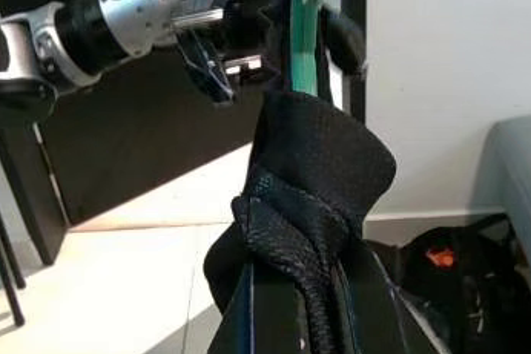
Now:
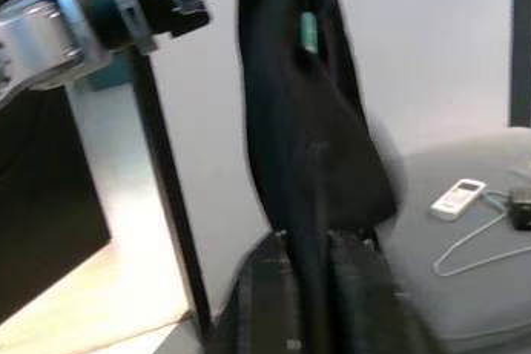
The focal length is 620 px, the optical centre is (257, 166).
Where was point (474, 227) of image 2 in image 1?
out of view
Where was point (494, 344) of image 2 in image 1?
out of view
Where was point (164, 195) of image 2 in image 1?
[349, 97]
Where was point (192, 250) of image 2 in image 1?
hidden
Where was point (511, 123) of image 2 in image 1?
out of view
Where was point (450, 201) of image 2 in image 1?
out of view
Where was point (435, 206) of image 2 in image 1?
out of view
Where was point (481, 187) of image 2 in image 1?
out of view
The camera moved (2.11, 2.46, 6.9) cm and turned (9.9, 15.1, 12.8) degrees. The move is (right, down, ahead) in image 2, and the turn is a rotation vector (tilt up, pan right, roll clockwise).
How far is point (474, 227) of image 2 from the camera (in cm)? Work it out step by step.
Same point in image 1: out of view, so can't triangulate
Estimated depth ≈ 93.2 cm
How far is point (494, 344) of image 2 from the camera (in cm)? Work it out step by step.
Same point in image 1: out of view, so can't triangulate
Estimated depth ≈ 84.0 cm
